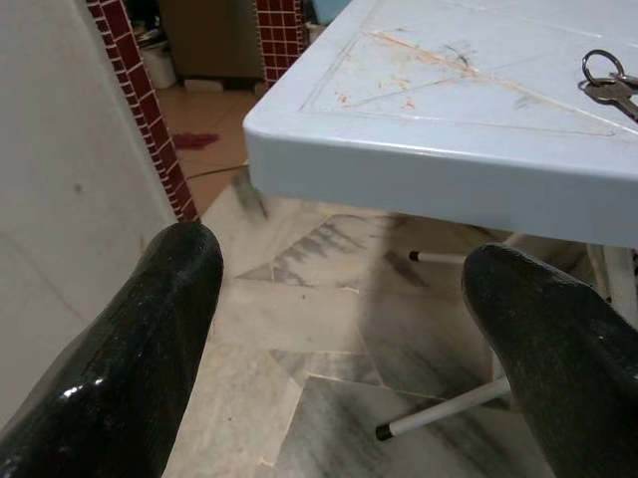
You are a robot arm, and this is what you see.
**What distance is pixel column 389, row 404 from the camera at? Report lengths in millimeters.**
~839 millimeters

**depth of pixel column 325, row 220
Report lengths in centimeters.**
~125.6 centimeters

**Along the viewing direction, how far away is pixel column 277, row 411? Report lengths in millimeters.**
~844 millimeters

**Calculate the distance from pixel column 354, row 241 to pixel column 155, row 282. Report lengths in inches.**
~44.1 inches

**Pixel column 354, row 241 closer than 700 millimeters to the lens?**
no

